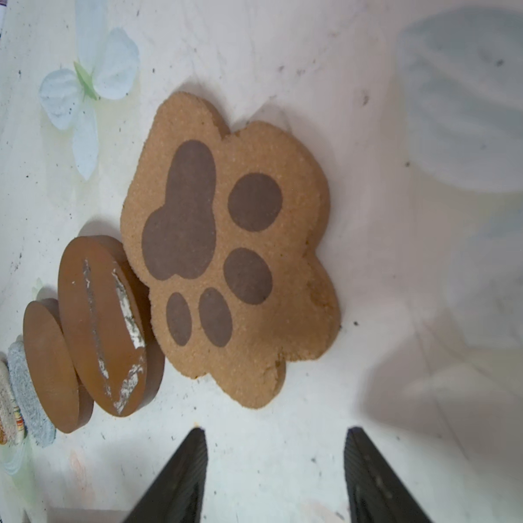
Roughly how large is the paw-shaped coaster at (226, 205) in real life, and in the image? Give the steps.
Physical span: about 11.2 cm
Opposite edges: (189, 376), (281, 130)
Apparent span = sqrt((281 - 189)^2 + (376 - 130)^2) = 263 px
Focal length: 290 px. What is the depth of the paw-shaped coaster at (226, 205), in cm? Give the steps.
Depth = focal length * physical span / apparent span = 290 * 11.2 / 263 = 12.3 cm
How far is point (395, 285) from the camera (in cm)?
9.0
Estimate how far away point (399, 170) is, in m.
0.09
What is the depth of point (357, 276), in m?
0.10
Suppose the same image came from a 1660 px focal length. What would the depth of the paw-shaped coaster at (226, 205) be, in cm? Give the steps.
Depth = focal length * physical span / apparent span = 1660 * 11.2 / 263 = 70.7 cm
